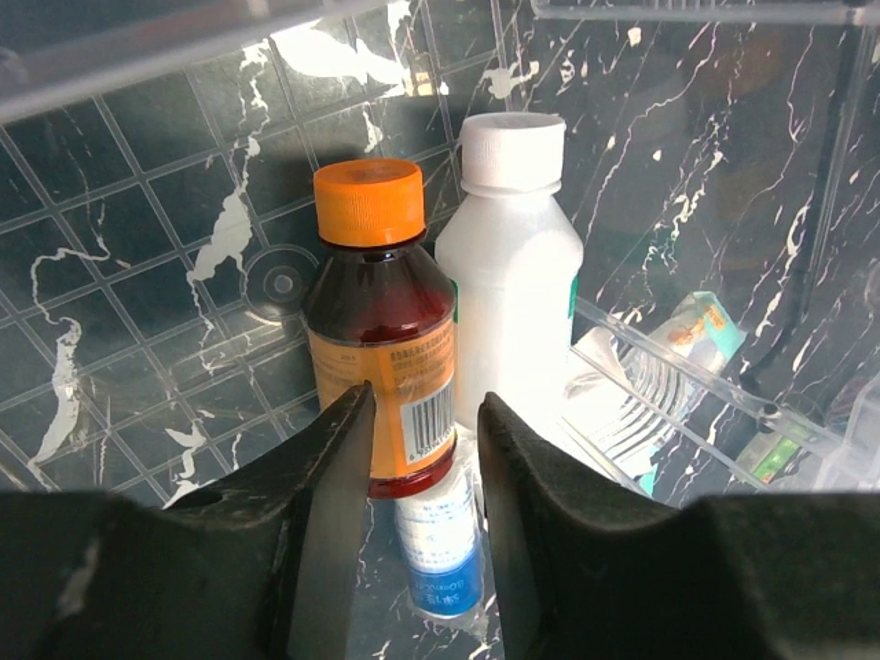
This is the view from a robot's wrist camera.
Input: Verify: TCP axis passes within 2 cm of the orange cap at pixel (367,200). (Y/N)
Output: N
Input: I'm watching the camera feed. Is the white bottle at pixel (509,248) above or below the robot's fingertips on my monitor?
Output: Above
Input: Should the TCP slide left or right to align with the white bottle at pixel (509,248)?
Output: Right
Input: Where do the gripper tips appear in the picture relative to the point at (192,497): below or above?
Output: Above
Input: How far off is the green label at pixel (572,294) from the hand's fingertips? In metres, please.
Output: 0.059 m
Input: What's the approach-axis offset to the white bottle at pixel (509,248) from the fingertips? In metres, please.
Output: 0.037 m
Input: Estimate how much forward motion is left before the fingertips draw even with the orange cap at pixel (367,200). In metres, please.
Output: 0.026 m
